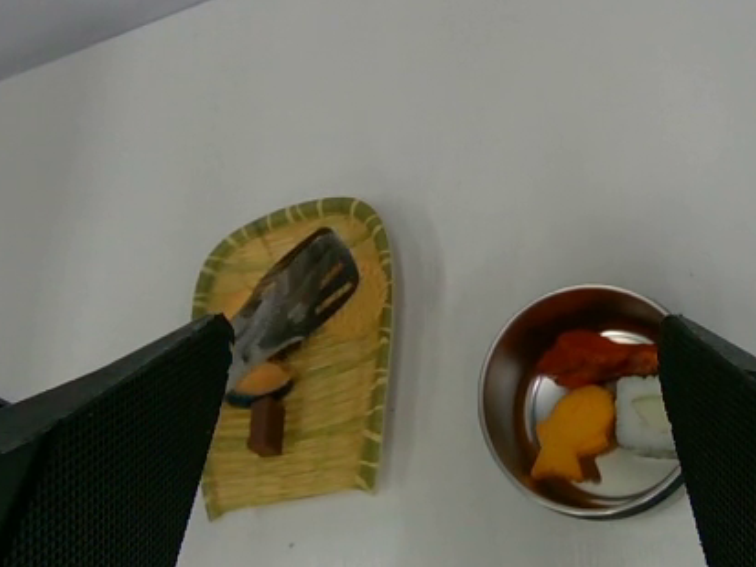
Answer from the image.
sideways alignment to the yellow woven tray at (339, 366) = Left by 7.5 cm.
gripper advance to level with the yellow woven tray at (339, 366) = 16.1 cm.
